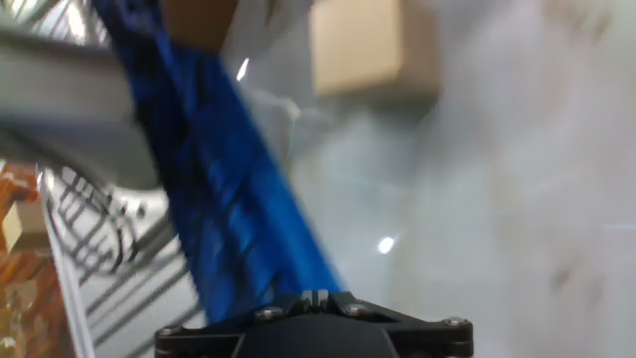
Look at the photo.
the surface at <446, 188> vs the surface at <581, 288> farther - The surface at <446, 188>
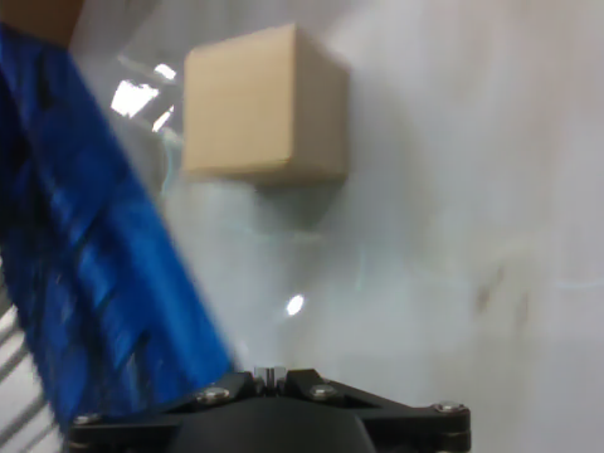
the surface at <219, 203> vs the surface at <565, 217> farther - The surface at <219, 203>
